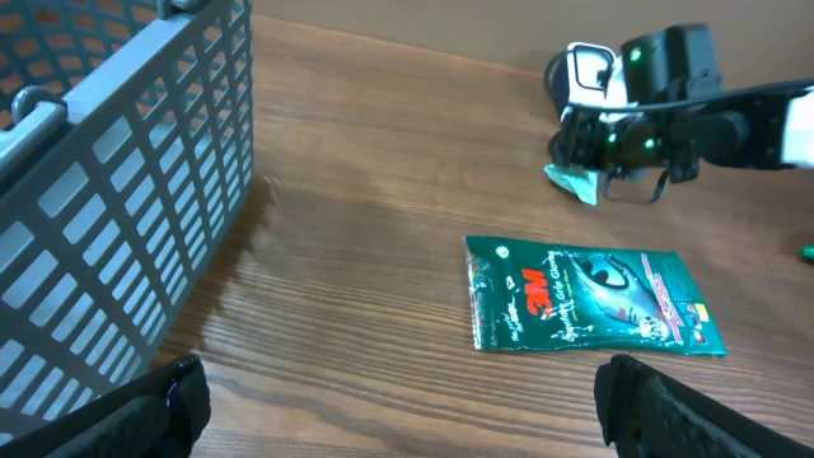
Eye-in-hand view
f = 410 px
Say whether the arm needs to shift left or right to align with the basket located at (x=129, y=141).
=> Left, no doubt.
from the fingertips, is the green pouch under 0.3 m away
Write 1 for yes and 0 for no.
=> 0
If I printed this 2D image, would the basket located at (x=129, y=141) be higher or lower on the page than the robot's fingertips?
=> In the 2D image, the basket located at (x=129, y=141) appears higher than the robot's fingertips.
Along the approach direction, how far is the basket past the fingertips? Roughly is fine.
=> 0.15 m more.
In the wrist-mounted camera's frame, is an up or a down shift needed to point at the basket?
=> Should be up.
